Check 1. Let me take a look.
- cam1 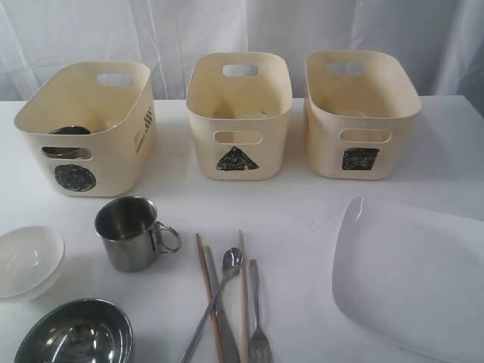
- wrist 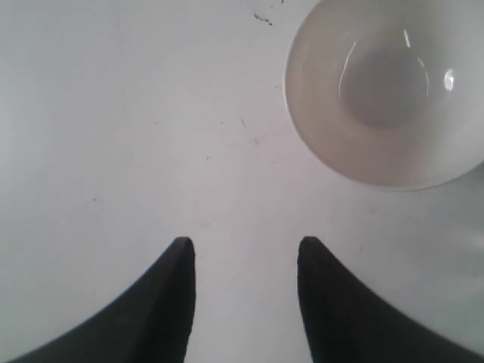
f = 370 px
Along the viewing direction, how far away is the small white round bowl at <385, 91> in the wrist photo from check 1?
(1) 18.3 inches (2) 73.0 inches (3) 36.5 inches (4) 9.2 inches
(4) 9.2 inches
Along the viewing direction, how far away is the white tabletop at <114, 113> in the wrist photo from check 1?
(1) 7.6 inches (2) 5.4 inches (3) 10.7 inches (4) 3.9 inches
(3) 10.7 inches
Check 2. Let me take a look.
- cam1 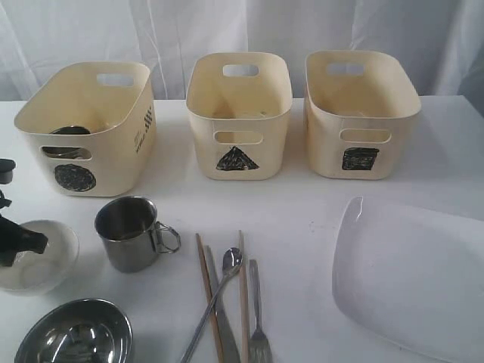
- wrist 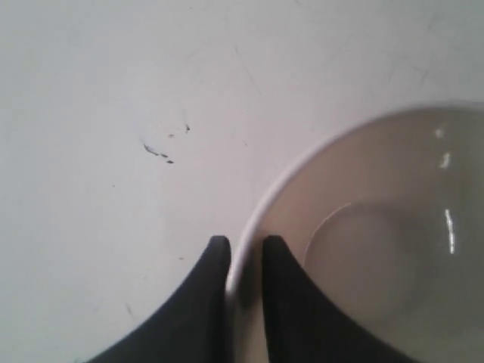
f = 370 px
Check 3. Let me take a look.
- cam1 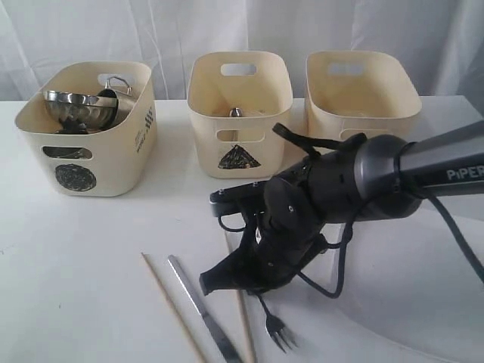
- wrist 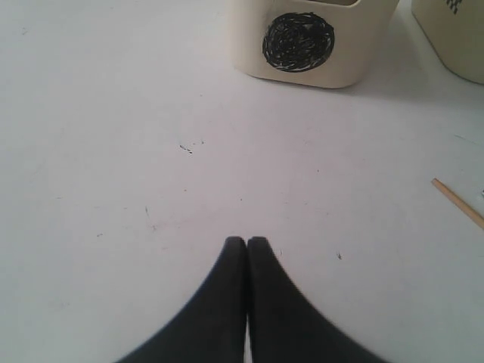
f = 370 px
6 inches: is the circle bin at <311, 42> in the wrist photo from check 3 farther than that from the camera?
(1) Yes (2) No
(1) Yes
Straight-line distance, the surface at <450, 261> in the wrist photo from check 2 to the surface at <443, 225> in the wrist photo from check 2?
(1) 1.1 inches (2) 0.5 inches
(2) 0.5 inches
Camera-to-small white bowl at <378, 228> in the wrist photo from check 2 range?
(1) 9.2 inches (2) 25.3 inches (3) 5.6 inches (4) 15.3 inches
(3) 5.6 inches
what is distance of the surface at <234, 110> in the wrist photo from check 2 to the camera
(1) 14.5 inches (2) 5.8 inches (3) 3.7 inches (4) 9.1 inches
(2) 5.8 inches
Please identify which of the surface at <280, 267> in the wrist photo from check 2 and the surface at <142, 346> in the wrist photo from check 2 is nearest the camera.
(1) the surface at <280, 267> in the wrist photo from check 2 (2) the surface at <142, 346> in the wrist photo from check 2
(2) the surface at <142, 346> in the wrist photo from check 2
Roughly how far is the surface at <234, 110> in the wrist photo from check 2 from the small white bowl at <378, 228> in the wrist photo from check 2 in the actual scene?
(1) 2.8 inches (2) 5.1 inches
(1) 2.8 inches
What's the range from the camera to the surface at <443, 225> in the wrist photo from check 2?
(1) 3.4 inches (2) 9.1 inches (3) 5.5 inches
(3) 5.5 inches
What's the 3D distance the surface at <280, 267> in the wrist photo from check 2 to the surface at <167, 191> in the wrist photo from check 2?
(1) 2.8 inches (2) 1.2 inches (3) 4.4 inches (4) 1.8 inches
(1) 2.8 inches
